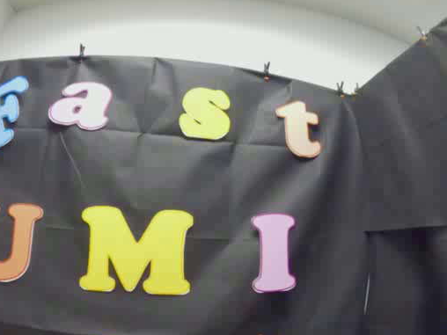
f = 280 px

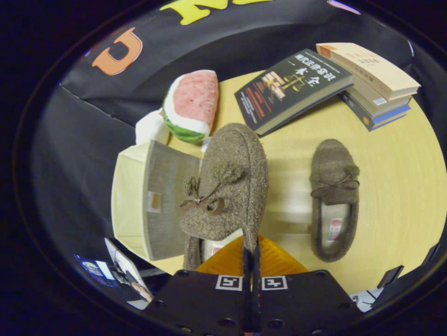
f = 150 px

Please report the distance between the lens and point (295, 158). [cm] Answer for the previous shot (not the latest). 109.5
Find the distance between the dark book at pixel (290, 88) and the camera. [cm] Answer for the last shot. 25.2
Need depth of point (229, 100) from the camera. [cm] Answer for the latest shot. 43.9
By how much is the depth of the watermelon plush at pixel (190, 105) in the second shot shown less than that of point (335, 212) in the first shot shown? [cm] 69.3
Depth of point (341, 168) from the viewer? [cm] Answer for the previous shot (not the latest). 111.4
